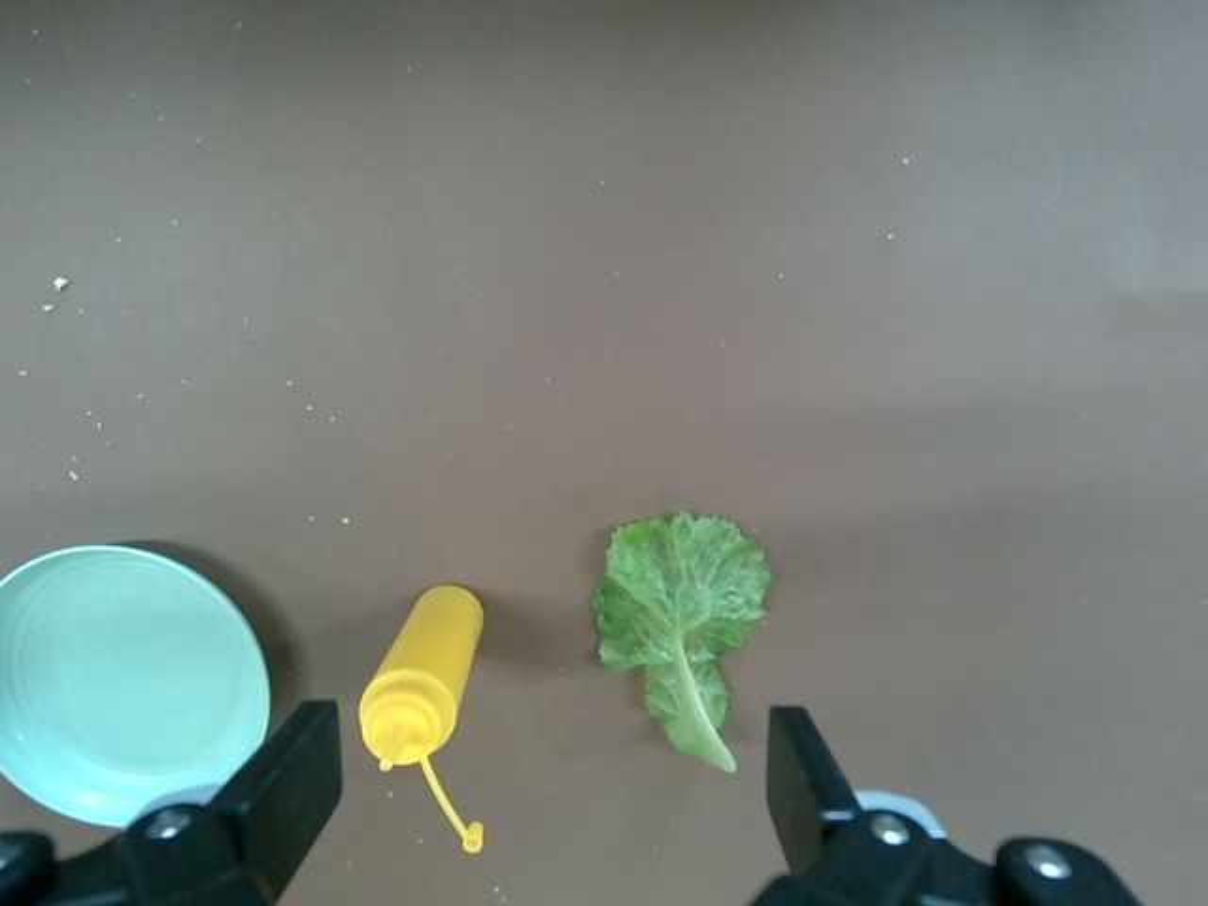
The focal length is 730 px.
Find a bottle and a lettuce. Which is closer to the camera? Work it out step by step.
Bottle: at (412, 693), depth ≈ 34.9 cm
Lettuce: at (686, 584), depth ≈ 47.8 cm
Depths: 34.9 < 47.8
Answer: bottle
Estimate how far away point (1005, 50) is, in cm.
43.7
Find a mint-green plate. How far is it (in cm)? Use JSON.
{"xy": [133, 665], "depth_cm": 49.2}
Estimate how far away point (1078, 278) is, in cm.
46.1
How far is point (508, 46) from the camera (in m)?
0.434
